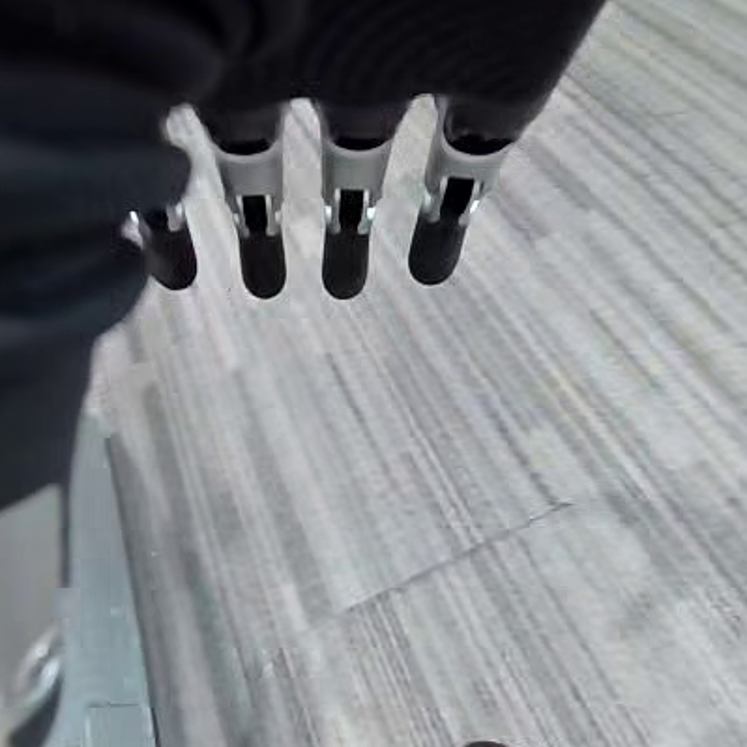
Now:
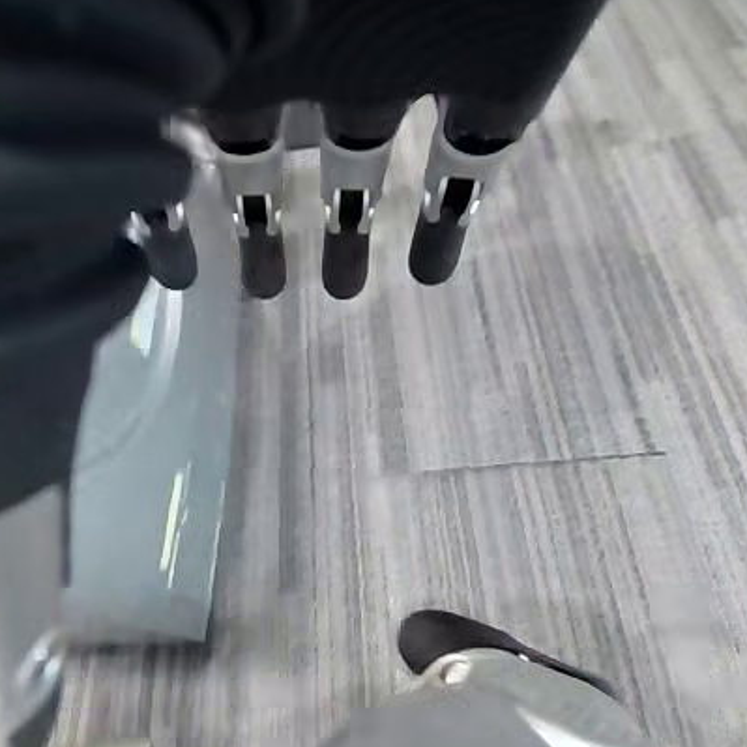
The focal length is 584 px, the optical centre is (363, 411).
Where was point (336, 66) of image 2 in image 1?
on the gripper
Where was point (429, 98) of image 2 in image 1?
on the gripper
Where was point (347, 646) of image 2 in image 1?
out of view
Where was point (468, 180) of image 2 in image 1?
on the gripper
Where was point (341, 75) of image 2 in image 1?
on the gripper
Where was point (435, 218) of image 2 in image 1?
on the gripper
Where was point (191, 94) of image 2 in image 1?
on the gripper
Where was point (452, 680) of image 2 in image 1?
out of view
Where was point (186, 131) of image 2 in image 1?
on the gripper
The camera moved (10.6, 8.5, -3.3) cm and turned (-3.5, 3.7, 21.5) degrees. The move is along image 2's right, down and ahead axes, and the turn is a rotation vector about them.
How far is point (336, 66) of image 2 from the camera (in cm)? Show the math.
Match in image 1: it moves with the camera, so can't triangulate
Estimated depth ≈ 7.4 cm
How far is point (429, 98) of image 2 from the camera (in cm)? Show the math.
Match in image 1: it moves with the camera, so can't triangulate
Estimated depth ≈ 7.7 cm
